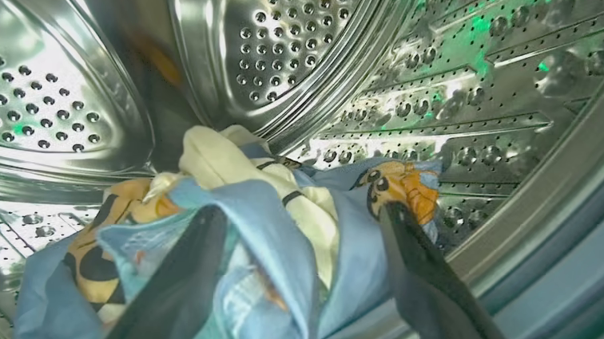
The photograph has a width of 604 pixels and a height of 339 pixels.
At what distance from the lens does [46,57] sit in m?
0.310

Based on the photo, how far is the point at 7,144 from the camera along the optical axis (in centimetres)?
32.9

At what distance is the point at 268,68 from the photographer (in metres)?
0.363

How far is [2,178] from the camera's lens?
1.066 ft

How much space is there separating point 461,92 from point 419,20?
0.270 feet

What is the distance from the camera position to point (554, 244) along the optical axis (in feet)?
0.382

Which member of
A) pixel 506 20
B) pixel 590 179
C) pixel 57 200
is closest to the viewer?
pixel 590 179

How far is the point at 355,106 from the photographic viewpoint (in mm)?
369

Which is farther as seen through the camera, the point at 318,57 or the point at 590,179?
the point at 318,57

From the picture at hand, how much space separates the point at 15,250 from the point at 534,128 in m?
0.366

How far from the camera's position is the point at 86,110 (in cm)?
34.1

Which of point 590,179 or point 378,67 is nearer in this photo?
point 590,179

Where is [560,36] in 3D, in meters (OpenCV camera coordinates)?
(0.148, -0.076, 0.213)

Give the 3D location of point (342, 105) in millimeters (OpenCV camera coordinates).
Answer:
(39, -62, 379)

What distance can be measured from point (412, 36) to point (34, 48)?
30.7cm

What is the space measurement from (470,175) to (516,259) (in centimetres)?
14.0

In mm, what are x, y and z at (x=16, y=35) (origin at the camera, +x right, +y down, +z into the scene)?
(-222, -104, 297)

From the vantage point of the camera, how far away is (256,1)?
1.060 ft

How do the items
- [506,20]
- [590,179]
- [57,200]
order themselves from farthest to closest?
[57,200]
[506,20]
[590,179]

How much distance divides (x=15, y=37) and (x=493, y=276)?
1.177 feet

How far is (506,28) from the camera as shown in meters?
0.244

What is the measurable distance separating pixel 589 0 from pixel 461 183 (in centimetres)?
12.8
